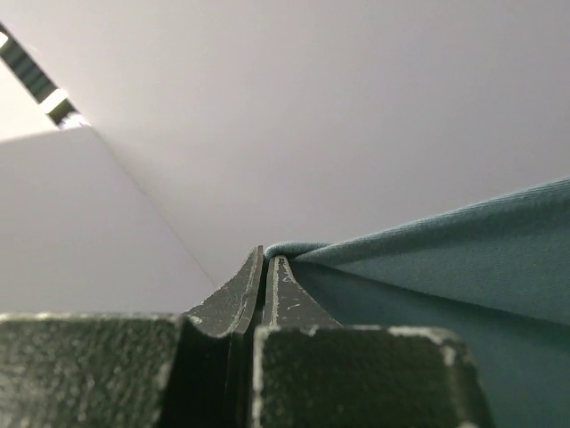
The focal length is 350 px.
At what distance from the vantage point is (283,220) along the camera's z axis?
63.1cm

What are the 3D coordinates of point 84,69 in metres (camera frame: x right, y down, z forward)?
(-0.328, -0.241, 0.566)

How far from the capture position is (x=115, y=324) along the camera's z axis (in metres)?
0.034

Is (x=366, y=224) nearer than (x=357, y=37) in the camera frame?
No

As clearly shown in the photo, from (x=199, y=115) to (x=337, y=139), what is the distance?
0.230 metres

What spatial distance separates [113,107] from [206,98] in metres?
0.167

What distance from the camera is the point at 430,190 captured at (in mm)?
571

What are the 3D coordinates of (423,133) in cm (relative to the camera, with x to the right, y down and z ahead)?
(21.6, -12.8, 53.6)

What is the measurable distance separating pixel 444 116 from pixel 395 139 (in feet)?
0.253

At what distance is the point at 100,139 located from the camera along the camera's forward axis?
2.048ft

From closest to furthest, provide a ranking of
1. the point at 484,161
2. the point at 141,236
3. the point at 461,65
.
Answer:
the point at 461,65
the point at 484,161
the point at 141,236

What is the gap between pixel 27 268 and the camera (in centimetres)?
43.8

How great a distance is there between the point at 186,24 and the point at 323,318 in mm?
551

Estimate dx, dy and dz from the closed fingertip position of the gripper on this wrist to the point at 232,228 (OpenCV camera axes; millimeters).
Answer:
(-91, 6, 504)

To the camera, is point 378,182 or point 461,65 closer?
point 461,65

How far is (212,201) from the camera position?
637 mm

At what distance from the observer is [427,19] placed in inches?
18.51

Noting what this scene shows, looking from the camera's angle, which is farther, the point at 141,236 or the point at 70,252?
the point at 141,236

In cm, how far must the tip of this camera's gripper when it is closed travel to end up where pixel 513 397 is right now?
16.0

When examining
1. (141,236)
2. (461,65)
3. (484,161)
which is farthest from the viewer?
(141,236)

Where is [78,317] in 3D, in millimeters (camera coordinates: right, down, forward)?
(-20, 10, 34)

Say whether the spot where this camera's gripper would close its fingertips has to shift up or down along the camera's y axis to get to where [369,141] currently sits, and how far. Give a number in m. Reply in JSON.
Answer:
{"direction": "up", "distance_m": 0.137}

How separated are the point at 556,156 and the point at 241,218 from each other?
20.18 inches

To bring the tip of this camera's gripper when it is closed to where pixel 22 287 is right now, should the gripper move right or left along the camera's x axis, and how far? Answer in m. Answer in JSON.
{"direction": "left", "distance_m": 0.317}

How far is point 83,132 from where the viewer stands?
1.972ft

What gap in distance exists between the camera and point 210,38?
516mm

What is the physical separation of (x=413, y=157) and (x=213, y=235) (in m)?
0.383
